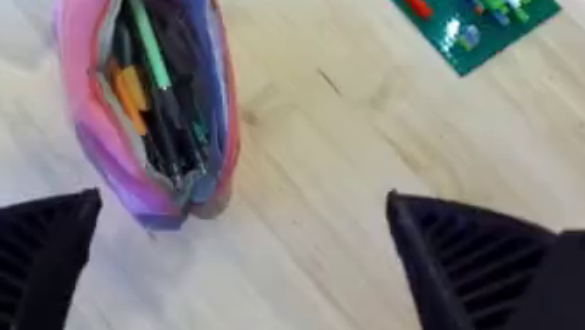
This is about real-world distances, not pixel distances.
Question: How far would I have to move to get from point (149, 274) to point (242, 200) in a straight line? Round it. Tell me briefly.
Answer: I'd say 9 centimetres.

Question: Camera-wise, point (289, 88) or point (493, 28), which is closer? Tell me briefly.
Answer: Point (289, 88).

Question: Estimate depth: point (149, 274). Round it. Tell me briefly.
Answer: Roughly 46 centimetres.

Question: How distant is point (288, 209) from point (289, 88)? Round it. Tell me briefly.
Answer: They're about 11 centimetres apart.

